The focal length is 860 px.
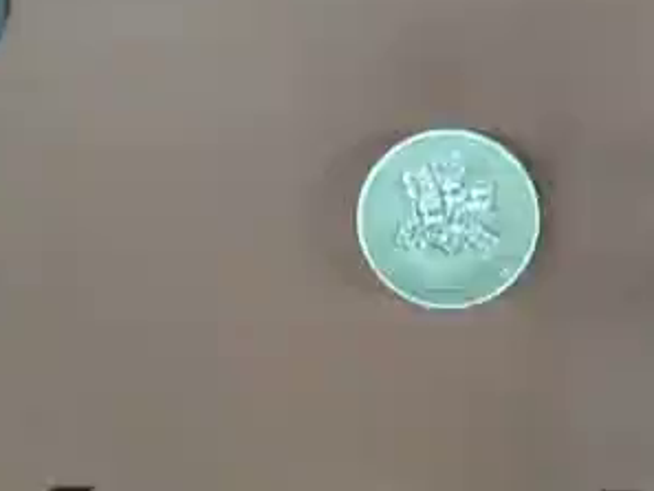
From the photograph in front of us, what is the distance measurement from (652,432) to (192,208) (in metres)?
0.380

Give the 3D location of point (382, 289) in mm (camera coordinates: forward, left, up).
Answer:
(629, -41, -32)

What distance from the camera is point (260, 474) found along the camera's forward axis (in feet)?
2.199

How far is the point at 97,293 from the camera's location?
65.8cm

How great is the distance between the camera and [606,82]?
578 mm

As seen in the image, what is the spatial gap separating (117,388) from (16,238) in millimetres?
136

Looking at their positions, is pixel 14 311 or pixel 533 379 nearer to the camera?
pixel 533 379

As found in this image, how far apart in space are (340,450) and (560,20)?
0.355 meters

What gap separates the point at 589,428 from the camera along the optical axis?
628 millimetres

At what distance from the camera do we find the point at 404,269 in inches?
23.37

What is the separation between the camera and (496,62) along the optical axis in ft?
1.923

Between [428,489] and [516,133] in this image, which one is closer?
[516,133]

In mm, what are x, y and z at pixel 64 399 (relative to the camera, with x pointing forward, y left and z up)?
(679, 201, -119)

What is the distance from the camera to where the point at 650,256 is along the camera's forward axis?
0.598 meters

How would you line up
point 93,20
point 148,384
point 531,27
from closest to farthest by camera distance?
point 531,27 < point 93,20 < point 148,384

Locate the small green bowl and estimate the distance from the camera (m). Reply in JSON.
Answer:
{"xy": [448, 221], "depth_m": 0.588}

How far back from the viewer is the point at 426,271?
0.591m

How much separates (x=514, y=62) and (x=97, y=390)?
39.8 centimetres
